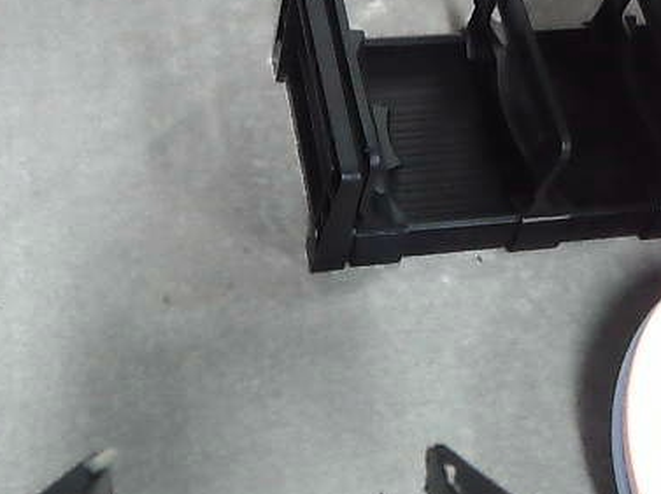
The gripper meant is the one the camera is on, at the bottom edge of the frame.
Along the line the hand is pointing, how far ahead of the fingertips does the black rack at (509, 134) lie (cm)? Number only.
26.2
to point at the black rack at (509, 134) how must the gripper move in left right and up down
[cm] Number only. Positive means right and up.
(10.8, 0.7)
